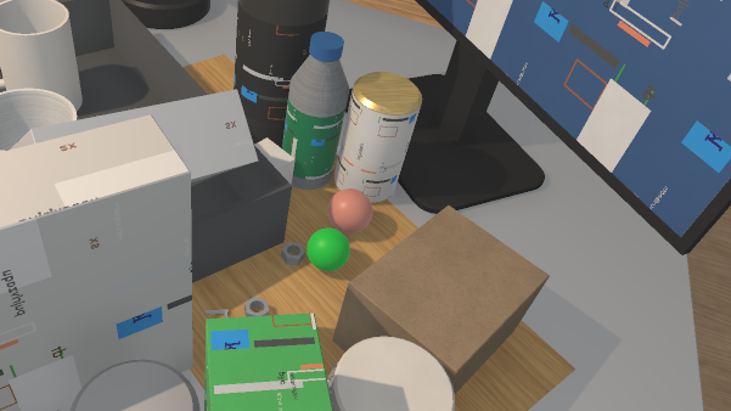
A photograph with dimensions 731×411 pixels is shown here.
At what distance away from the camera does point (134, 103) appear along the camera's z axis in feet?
2.300

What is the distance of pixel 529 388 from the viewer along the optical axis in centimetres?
54.3

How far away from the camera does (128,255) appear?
14.14 inches

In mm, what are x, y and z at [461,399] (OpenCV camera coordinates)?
(77, 158, 522)

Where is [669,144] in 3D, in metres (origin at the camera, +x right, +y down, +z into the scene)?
(0.224, -0.045, 0.499)

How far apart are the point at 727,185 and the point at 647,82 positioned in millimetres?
95

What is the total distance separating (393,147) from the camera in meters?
0.609

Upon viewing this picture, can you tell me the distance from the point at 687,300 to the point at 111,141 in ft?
1.850

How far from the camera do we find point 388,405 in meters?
0.397

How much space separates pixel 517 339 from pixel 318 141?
259 mm

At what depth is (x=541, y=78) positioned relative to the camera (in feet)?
1.950

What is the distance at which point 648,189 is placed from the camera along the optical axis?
523 millimetres

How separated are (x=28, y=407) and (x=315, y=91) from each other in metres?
0.349

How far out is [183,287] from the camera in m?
0.412
